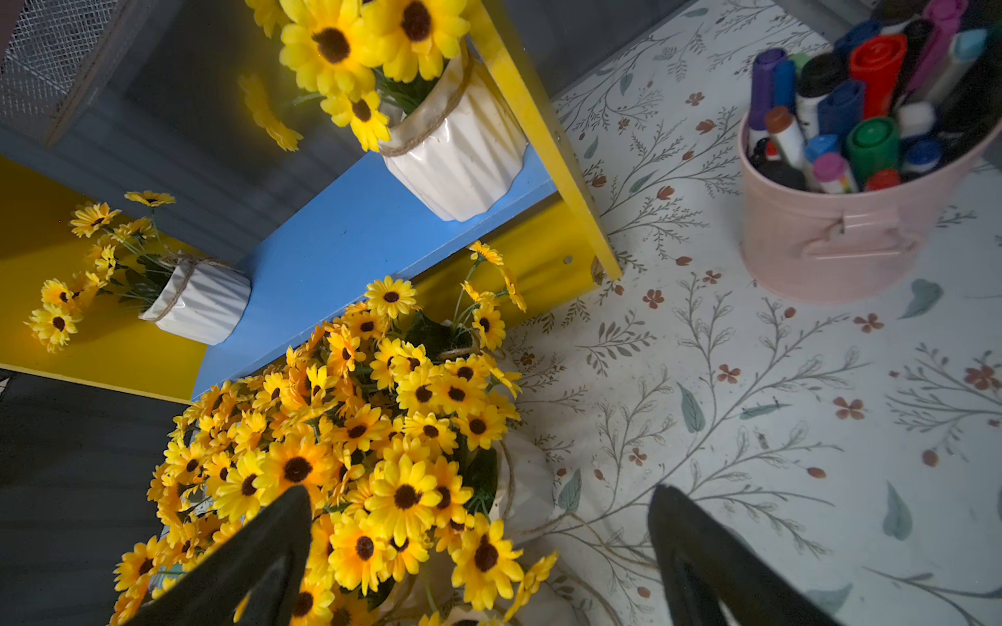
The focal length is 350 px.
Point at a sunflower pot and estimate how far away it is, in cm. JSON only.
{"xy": [454, 153], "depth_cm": 22.0}
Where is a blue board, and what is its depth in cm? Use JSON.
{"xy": [363, 233], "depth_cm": 35.0}
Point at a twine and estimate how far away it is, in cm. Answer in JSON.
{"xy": [415, 142], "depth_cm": 21.4}
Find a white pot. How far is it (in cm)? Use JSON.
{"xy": [203, 314], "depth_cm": 42.2}
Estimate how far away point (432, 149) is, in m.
0.22
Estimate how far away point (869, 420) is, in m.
0.21
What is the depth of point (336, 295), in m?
0.33
